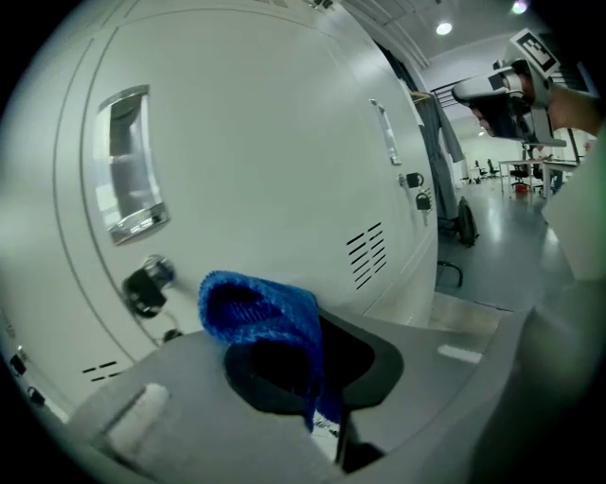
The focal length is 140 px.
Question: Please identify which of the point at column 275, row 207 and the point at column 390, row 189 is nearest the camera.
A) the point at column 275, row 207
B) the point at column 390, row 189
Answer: A) the point at column 275, row 207

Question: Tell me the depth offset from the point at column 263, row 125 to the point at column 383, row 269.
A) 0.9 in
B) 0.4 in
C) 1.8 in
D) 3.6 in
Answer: D) 3.6 in

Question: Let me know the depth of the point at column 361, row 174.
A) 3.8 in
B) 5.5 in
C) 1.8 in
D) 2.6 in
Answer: B) 5.5 in

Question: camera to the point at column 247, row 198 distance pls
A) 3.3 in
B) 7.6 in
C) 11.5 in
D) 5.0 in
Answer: A) 3.3 in

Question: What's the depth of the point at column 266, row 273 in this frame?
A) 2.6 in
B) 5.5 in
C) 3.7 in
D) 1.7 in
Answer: C) 3.7 in

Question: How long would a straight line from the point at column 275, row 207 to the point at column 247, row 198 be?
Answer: 0.8 in.

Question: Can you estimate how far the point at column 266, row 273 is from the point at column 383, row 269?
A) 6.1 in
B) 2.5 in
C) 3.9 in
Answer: A) 6.1 in

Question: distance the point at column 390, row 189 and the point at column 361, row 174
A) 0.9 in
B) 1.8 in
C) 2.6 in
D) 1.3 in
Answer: C) 2.6 in

